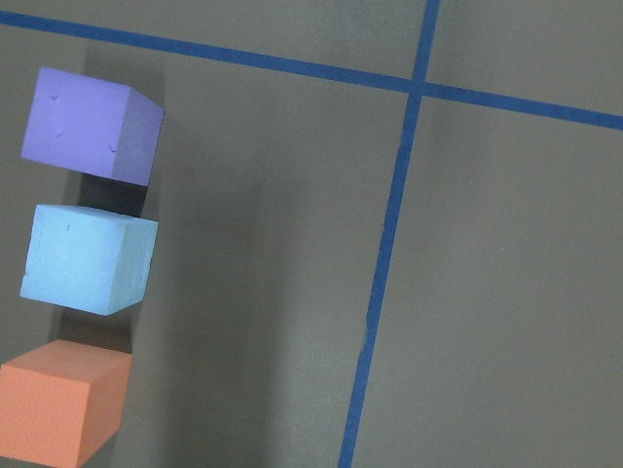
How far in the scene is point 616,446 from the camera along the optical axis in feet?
1.116

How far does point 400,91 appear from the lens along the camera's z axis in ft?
1.111

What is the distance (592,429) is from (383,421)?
0.522ft

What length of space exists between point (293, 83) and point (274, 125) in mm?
35

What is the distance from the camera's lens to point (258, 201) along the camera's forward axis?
344 mm

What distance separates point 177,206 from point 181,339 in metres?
0.104

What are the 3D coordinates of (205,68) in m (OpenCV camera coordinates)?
(-0.081, -0.125, 0.343)

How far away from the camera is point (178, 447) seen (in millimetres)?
352

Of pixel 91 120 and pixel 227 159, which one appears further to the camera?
pixel 227 159

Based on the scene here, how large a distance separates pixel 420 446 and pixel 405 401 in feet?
0.120

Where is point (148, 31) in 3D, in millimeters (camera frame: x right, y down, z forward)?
(-125, -154, 344)

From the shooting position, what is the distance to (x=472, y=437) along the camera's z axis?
1.127ft

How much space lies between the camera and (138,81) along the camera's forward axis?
13.58 inches

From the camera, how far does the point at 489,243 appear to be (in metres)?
0.339

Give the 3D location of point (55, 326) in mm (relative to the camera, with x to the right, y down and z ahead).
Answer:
(-201, 74, 353)

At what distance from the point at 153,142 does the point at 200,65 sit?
0.226ft

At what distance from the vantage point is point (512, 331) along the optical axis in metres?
0.341

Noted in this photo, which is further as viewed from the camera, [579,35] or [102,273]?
[579,35]

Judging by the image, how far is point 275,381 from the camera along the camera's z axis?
0.348 metres

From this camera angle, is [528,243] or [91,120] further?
[528,243]

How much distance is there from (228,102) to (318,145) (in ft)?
0.251
